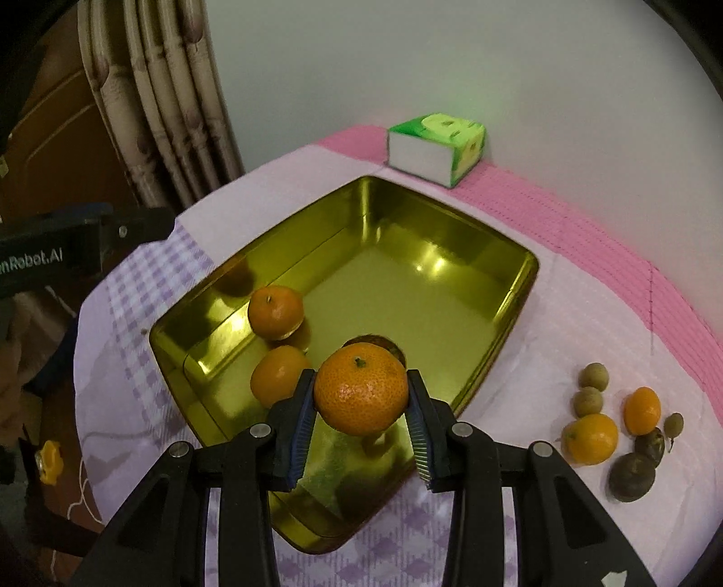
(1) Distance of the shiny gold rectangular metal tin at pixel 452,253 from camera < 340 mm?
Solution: yes
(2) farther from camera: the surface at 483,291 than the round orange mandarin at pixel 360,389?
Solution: yes
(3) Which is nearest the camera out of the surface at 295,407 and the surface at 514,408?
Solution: surface at 295,407
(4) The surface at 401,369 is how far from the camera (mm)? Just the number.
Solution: 111
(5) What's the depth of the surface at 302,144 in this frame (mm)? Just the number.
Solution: 635
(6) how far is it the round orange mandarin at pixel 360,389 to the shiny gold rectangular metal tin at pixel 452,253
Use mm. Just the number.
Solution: 178
